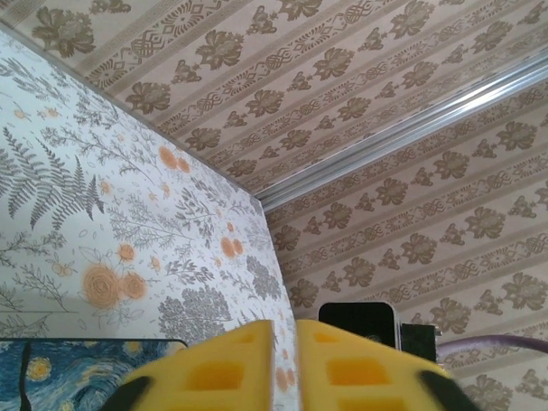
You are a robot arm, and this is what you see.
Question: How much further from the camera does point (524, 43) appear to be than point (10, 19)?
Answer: That's about 10.5 inches.

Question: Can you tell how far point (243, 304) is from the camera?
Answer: Around 22.8 inches.

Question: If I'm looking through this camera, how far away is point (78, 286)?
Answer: Its depth is about 12.8 inches.

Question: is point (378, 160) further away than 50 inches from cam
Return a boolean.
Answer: false

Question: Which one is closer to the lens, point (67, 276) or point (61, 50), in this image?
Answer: Point (67, 276) is closer.

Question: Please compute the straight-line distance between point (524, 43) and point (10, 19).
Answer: 32.9 inches

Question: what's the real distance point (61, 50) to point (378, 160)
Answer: Approximately 25.5 inches.

